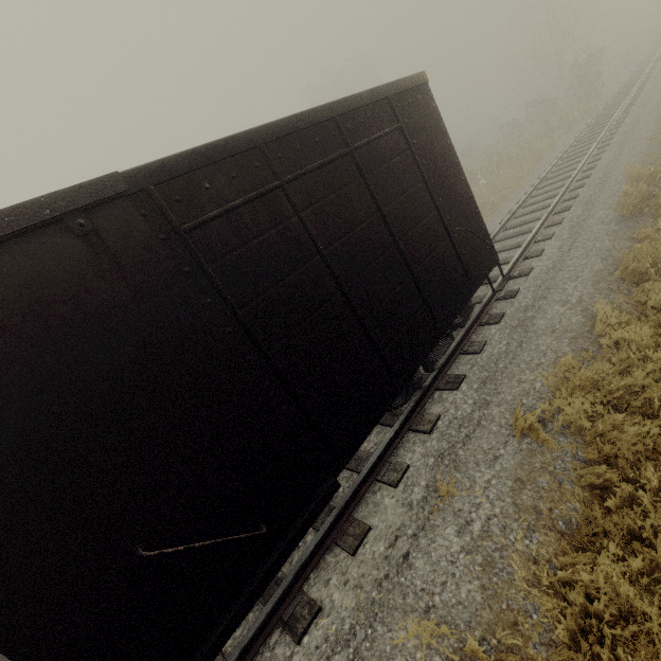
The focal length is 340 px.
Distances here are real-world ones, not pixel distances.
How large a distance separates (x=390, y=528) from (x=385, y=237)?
3862 mm

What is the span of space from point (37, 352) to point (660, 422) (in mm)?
6244

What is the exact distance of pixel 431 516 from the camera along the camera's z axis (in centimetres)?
429

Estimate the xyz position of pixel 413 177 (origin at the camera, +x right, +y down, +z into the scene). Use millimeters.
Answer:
(1310, -2416, 5333)

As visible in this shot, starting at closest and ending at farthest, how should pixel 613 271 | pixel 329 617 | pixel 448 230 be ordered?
pixel 329 617 → pixel 448 230 → pixel 613 271

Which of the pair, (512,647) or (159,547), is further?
(512,647)

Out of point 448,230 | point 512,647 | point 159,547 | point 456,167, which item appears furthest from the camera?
point 456,167

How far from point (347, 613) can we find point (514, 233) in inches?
442

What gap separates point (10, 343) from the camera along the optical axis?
2.29 m

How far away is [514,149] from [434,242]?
25212 millimetres

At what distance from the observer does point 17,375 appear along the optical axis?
2301mm

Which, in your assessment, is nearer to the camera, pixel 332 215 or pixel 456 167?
pixel 332 215

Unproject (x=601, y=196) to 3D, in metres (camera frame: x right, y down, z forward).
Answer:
(8.33, -4.14, 10.46)

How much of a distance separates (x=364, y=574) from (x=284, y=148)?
505 centimetres

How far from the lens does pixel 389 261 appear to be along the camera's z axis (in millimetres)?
4794

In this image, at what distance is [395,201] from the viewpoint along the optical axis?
5.00 meters

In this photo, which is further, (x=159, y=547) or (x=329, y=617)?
(x=329, y=617)

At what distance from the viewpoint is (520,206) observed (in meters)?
13.1

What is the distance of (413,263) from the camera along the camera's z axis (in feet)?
16.8

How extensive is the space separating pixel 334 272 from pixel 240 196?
1335mm

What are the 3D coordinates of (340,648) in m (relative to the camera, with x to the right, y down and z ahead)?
(0.11, 3.30, 3.53)

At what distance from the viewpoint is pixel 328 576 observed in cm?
421

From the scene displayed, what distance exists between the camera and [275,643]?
3.84m
